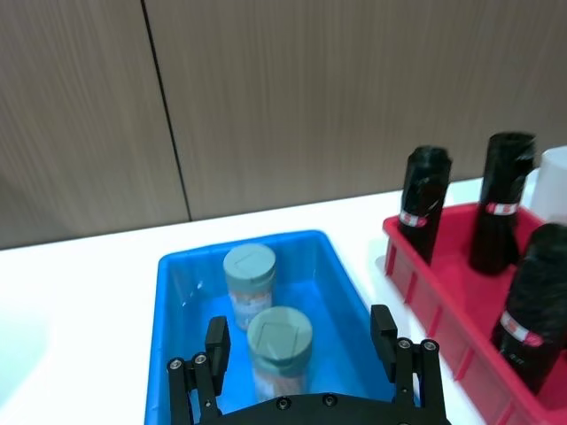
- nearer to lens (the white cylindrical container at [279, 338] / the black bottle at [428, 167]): The white cylindrical container
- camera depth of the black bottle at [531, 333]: 232 millimetres
